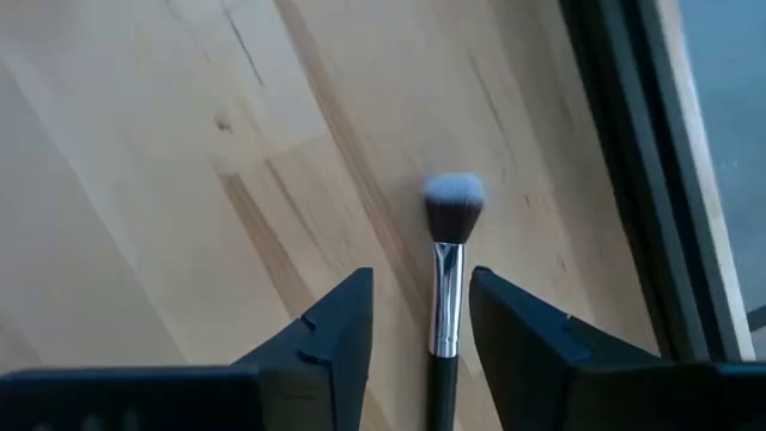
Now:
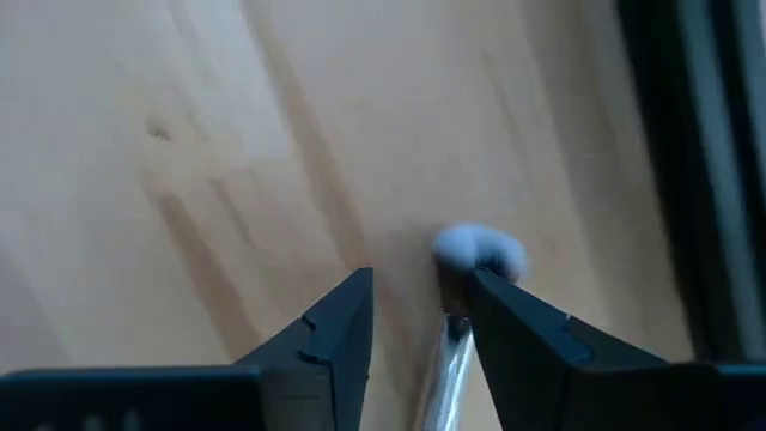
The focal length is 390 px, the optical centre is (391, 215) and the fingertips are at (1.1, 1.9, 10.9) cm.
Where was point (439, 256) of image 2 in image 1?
[428, 198]
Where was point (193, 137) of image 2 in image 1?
[249, 127]
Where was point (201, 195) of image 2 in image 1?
[257, 174]
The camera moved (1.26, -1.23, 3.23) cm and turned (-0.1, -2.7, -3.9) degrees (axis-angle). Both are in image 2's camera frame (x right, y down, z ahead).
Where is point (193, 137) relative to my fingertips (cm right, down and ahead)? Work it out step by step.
Same point in image 1: (249, 127)
Lens distortion: small
Corrected for the turn = (249, 127) rotated by (0.1, 2.7, 3.9) degrees = (276, 119)
Disparity in x = 276 - 193 = 83 px
Pixels from centre = 276 - 391 = -115 px
Depth = (focal length · move right - pixels from centre · move ahead) / disparity = (390 · 1.26 - (-115) · 3.23) / 83 = (491.4 - (-371.45)) / 83 = 862.85 / 83 = 10.4 cm
Right of the camera = (x - centre x) · depth / focal length = (193 - 391) · 10.4 / 390 = -5.3 cm
Down from the camera = (y - centre y) · depth / focal length = (137 - 215) · 10.4 / 390 = -2.1 cm
Offset = (right, down, depth) - fingertips = (-5.3, -2.1, 10.4) - (1.1, 1.9, 10.9) = (-6.4, -4.0, -0.5) cm
Would closing now pinch that exact spot? no
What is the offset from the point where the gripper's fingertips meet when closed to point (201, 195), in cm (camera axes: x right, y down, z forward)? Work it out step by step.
Same point in image 1: (257, 174)
Lens distortion: small
Corrected for the turn = (257, 174) rotated by (0.1, 2.7, 3.9) degrees = (280, 166)
Disparity in x = 280 - 201 = 79 px
Pixels from centre = 280 - 391 = -111 px
Depth = (focal length · move right - pixels from centre · move ahead) / disparity = (390 · 1.26 - (-111) · 3.23) / 79 = (491.4 - (-358.53)) / 79 = 849.93 / 79 = 10.8 cm
Right of the camera = (x - centre x) · depth / focal length = (201 - 391) · 10.8 / 390 = -5.3 cm
Down from the camera = (y - centre y) · depth / focal length = (195 - 215) · 10.8 / 390 = -0.6 cm
Offset = (right, down, depth) - fingertips = (-5.3, -0.6, 10.8) - (1.1, 1.9, 10.9) = (-6.4, -2.5, -0.1) cm
Would closing now pinch that exact spot? no
